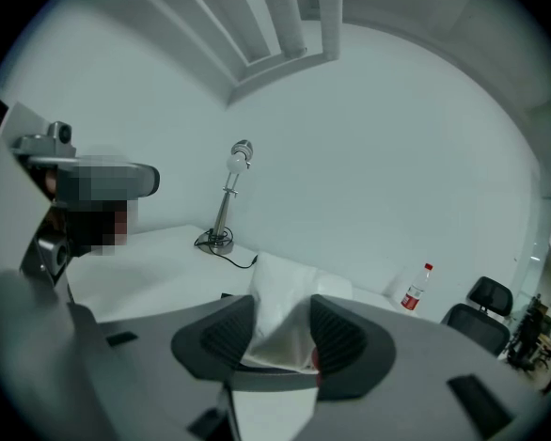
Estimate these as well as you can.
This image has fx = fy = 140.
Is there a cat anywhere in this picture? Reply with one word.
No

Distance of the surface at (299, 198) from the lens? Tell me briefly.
Maybe 59.9 centimetres.

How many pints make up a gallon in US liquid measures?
There are 8 US liquid pints in one US gallon.

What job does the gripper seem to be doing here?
Picking up a white, soft-looking item

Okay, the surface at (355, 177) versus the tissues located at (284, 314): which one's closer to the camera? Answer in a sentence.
The tissues located at (284, 314) are closest.

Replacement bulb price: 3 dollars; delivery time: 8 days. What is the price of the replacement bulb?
3 dollars

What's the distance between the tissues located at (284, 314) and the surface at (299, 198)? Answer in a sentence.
I'd say 53.2 centimetres.

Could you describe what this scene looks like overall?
A gripper with two dark, ridged fingers is holding something white and soft-looking above a white surface in a pale room. A metallic desk lamp and a bottle with a red cap stand farther back, near the wall. A dark office chair is at the right, and part of a mechanical device shows at the left.

